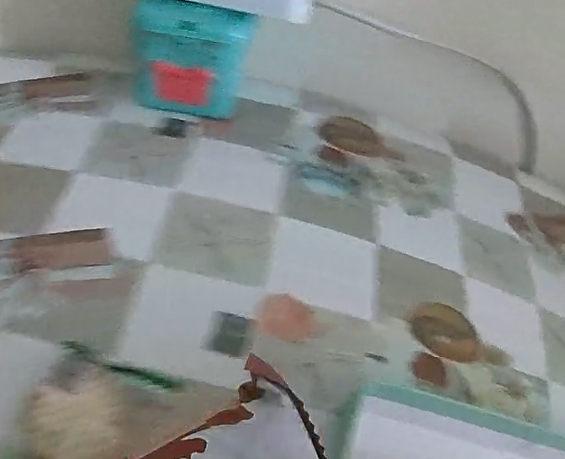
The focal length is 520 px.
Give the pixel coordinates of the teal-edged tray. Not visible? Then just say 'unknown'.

510,432

